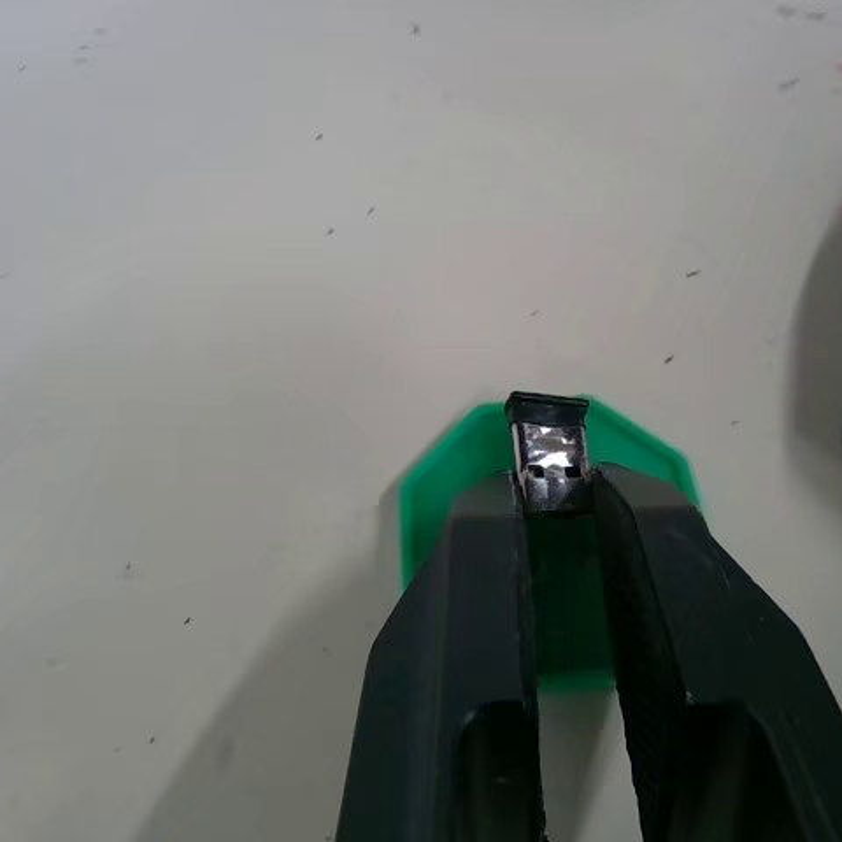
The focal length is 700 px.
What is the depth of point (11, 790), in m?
0.091
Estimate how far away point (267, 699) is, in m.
0.096
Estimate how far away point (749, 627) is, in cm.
6.5
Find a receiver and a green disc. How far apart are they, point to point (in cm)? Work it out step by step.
Receiver: at (546, 451), depth ≈ 10.1 cm
Green disc: at (428, 506), depth ≈ 10.8 cm
Difference across the image ≈ 2.0 cm
Depth difference = 10.8 - 10.1 = 0.7 cm
Distance = √(difference across the image² + depth difference²) = √(2.0² + 0.7²) = 2.1 cm
